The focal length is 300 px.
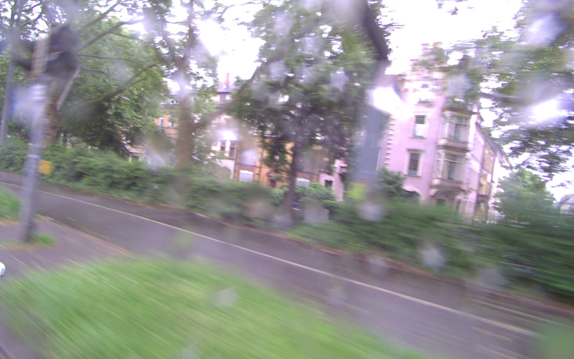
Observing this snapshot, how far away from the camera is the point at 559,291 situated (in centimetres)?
450

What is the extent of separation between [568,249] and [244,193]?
6.51 metres

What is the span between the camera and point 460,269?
17.6ft

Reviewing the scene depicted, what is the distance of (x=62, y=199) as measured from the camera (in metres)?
9.07

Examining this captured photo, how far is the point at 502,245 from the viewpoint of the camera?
5211 millimetres

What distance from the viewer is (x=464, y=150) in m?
28.0

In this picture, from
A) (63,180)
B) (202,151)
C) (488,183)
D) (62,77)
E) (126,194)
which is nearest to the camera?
(62,77)

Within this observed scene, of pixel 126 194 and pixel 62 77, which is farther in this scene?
pixel 126 194

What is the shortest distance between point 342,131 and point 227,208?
1480cm

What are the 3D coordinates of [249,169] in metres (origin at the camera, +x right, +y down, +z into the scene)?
(-4.71, -1.17, 38.66)

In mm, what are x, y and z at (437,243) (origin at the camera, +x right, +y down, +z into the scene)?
(2752, 1131, 5490)

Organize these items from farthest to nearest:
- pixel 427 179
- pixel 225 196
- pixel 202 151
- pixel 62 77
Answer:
pixel 427 179 > pixel 202 151 > pixel 225 196 > pixel 62 77

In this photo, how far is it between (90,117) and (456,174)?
36270 mm

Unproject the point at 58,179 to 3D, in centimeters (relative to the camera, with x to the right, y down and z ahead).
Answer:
(-993, -1, 1321)

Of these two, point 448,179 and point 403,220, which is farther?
point 448,179

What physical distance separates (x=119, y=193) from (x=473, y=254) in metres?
11.1

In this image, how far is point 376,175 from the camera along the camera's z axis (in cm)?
679

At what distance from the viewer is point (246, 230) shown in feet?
25.5

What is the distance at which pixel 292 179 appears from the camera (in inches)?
841

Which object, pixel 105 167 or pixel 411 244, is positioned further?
pixel 105 167

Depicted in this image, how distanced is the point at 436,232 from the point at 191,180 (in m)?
7.12

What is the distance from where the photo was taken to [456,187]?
2814 cm

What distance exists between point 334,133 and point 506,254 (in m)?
17.6
